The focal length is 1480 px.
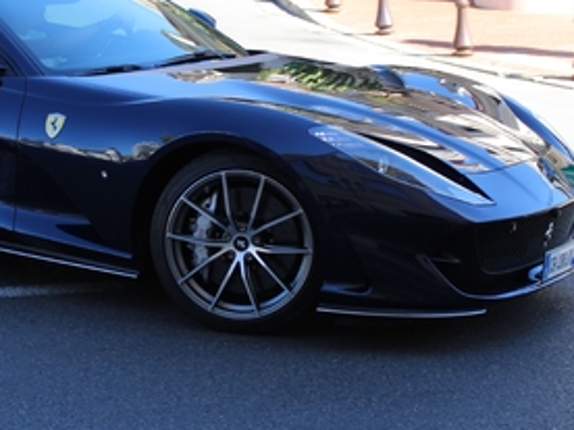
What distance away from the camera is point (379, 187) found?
17.6 feet

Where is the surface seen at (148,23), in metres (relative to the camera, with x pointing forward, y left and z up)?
(6.93, 0.65, 0.90)

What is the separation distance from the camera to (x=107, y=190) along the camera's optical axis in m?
5.84

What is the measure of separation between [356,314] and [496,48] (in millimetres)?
13410

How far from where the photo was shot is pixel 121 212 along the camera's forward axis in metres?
5.83

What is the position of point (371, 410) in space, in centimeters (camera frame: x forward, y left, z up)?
(494, -28, -64)

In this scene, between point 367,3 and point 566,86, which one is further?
point 367,3

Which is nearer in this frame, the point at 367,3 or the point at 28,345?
the point at 28,345

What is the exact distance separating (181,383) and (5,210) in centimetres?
136

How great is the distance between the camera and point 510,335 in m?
5.76

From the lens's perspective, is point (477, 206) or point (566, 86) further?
point (566, 86)

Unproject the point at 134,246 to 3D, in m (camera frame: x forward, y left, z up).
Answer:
(5.87, 0.61, -0.12)

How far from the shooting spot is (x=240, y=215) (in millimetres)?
5653

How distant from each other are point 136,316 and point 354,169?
3.86 ft

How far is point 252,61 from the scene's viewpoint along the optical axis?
680 cm

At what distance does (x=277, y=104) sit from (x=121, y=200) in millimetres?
723

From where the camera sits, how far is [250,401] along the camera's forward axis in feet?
16.4

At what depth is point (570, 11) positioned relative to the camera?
23.2 m

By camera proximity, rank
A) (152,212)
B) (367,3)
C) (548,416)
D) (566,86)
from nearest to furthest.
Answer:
(548,416) < (152,212) < (566,86) < (367,3)

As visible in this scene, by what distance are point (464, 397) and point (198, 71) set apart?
2.05 m

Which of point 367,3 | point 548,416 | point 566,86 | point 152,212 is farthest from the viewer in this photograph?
point 367,3

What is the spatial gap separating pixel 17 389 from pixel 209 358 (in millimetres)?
739

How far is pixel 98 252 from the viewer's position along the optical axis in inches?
233
